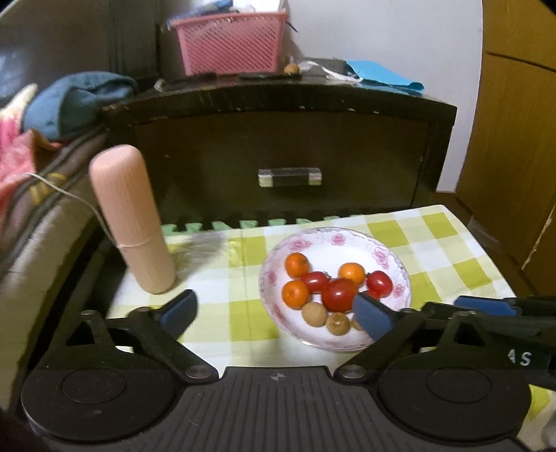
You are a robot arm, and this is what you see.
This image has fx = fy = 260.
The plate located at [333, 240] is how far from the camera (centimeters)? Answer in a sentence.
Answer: That's 35.5 cm.
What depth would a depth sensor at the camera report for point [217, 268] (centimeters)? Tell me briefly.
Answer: Looks like 34.7 cm.
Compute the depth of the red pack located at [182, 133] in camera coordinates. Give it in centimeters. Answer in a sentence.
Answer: I can't spot any red pack.
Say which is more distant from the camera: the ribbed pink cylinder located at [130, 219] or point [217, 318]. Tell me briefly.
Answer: point [217, 318]
